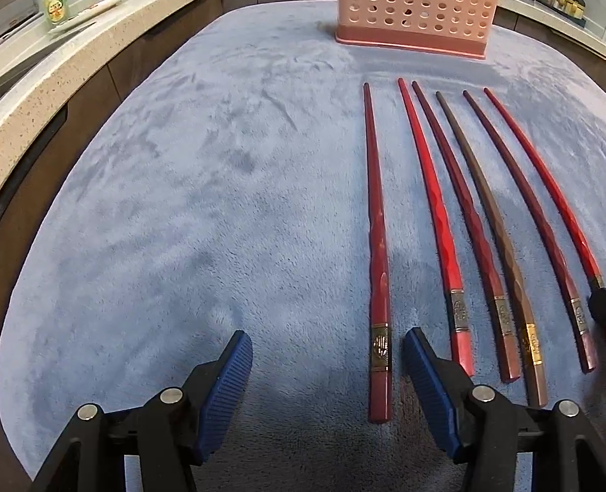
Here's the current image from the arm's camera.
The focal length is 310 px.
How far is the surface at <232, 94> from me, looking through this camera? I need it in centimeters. That's 23.3 cm.
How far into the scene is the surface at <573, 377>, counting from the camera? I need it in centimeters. Estimated at 9.6 cm.
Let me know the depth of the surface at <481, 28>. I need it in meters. It's 0.247 m away.
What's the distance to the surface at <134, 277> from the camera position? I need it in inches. I'd estimate 5.7 in.
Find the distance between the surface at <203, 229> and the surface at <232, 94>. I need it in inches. Around 5.5 in.
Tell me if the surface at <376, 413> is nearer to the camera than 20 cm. yes
